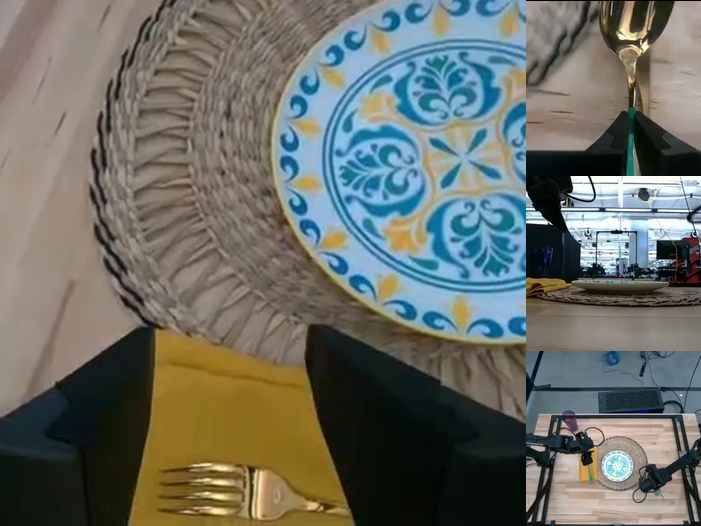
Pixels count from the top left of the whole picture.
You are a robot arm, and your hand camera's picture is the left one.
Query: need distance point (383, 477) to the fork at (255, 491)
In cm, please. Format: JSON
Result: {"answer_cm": 17.6}
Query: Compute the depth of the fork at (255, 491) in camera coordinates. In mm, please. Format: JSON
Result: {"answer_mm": 234}
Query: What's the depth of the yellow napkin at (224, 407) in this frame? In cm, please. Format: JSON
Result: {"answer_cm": 23.8}
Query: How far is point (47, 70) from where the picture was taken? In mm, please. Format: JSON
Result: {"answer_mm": 321}
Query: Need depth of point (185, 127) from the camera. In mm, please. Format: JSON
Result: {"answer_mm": 301}
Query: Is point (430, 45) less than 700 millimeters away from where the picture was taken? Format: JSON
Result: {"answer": true}
